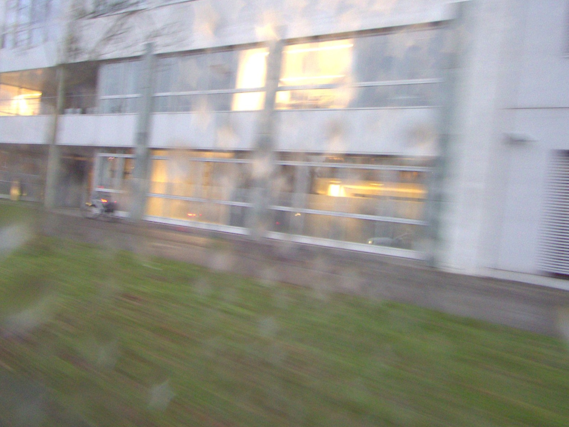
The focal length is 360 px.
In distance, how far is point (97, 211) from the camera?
14887mm

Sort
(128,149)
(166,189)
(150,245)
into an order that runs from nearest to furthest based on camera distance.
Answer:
(150,245) → (166,189) → (128,149)

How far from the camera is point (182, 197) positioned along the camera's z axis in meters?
13.3

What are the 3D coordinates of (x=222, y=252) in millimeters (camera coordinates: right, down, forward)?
(-1513, 903, 8566)

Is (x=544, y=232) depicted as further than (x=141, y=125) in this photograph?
No

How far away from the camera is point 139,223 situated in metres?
13.5

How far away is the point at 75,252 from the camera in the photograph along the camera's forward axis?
6.43 m

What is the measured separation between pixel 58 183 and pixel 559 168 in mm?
20955

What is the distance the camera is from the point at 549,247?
8875 mm

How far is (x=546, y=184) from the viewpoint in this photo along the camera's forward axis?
8.83m

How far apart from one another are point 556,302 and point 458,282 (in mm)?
2204

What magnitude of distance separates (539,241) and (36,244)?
1080 centimetres

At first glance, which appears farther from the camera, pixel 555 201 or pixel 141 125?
pixel 141 125

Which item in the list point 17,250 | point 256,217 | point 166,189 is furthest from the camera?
point 166,189

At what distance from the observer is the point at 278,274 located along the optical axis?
6.42 meters

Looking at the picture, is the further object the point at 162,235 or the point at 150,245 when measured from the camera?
the point at 162,235

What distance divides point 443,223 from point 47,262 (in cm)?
896

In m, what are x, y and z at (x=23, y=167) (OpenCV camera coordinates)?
(-18.60, -3.15, 24.69)

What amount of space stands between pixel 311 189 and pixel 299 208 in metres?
5.60

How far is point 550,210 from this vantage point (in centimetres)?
876

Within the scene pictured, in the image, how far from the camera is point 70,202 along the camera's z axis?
1883 cm

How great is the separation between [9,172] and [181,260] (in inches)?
960

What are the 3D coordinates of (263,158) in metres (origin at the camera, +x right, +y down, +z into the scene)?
(-0.68, -1.72, 11.65)
